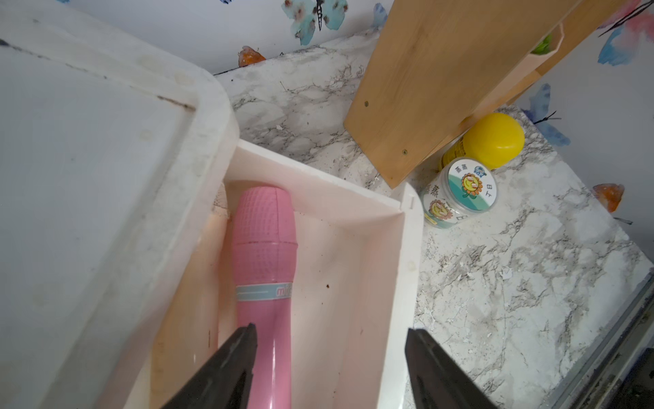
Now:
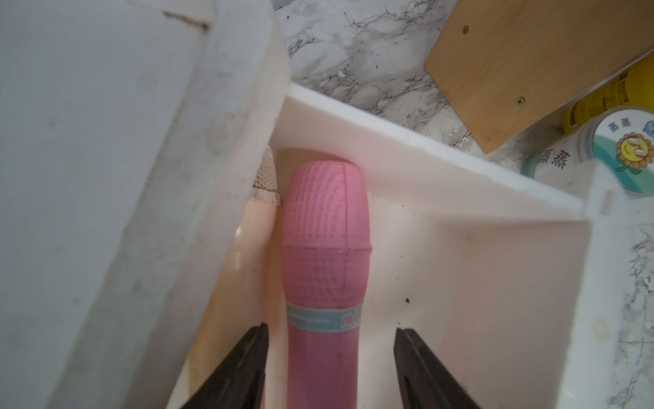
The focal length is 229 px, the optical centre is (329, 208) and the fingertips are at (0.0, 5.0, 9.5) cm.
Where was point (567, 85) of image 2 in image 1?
[427, 143]
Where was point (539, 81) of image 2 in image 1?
[411, 140]
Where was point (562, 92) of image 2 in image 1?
[425, 147]
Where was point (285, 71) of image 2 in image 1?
[237, 132]
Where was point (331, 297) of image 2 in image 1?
[268, 275]
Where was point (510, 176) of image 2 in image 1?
[365, 190]
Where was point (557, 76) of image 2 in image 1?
[418, 137]
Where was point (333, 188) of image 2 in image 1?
[269, 203]
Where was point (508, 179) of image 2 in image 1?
[364, 192]
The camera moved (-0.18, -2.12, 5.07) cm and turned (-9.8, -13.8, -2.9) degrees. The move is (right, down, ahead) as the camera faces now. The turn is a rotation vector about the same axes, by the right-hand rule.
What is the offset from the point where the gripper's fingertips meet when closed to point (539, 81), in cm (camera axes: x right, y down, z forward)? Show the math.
Match in image 1: (411, 140)
Lens distortion: small
Corrected for the turn = (411, 140) rotated by (9.8, 13.8, 2.9) degrees = (496, 88)
Shift in x = 496 - 539 = -43 px
Pixels from centre = 496 - 329 = 167 px
Depth = (focal length * move right - pixels from centre * move ahead) / shift = (229 * (-0.18) - 167 * 5.07) / (-43) = (-41.22 - 846.69) / (-43) = -887.91 / (-43) = 20.6 cm
Right of the camera ~ 18.9 cm
Down from the camera ~ -10.7 cm
From the fingertips = (right, down, depth) - fingertips = (18.9, -10.7, 20.6) - (0.0, 5.0, 9.5) = (18.9, -15.7, 11.1) cm
Between the fingers? no
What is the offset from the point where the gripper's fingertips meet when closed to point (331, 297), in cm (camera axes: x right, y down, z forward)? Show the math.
Match in image 1: (268, 275)
Lens distortion: small
Corrected for the turn = (268, 275) rotated by (9.8, 13.8, 2.9) degrees = (324, 231)
Shift in y = 231 - 297 = -66 px
Pixels from centre = 231 - 208 = 23 px
Depth = (focal length * move down - pixels from centre * move ahead) / shift = (229 * (-2.12) - 23 * 5.07) / (-66) = (-485.48 - 116.61) / (-66) = -602.09 / (-66) = 9.1 cm
Right of the camera ~ 0.1 cm
Down from the camera ~ 3.3 cm
From the fingertips = (right, down, depth) - fingertips = (0.1, 3.3, 9.1) - (0.0, 5.0, 9.5) = (0.1, -1.7, -0.4) cm
Between the fingers? maybe
